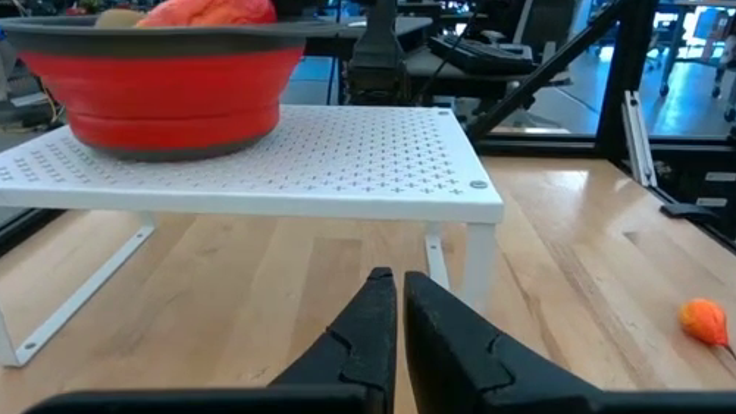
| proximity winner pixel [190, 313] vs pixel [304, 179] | pixel [304, 179] |
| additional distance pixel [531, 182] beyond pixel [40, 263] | 21.2 cm |
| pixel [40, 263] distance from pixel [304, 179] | 33.2 cm |
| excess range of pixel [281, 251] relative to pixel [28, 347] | 13.3 cm |
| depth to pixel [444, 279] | 42.6 cm |
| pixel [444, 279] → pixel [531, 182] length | 29.2 cm |
